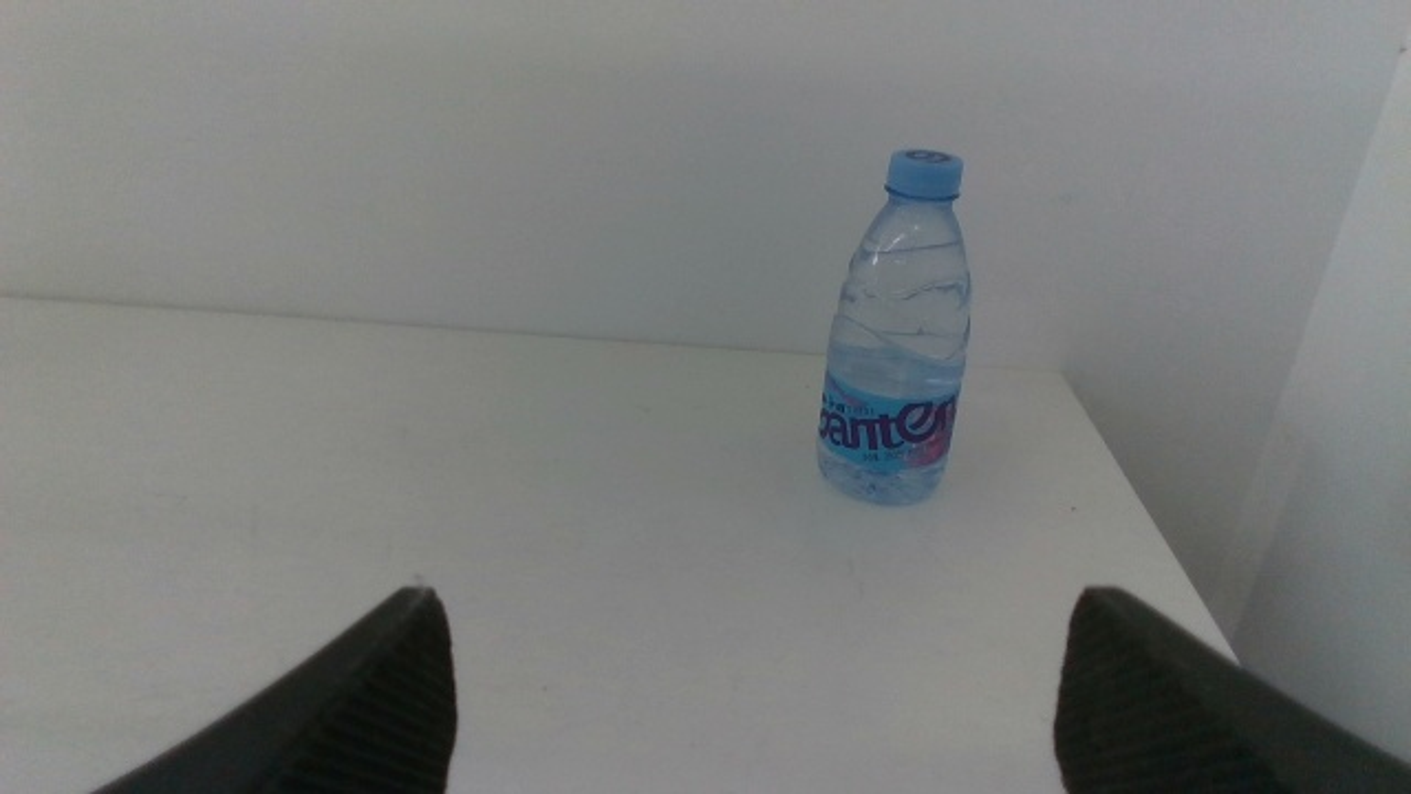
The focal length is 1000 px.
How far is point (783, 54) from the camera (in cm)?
57.0
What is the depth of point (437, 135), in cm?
60.4
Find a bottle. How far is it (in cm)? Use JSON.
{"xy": [898, 338], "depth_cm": 44.8}
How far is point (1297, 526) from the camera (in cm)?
61.7
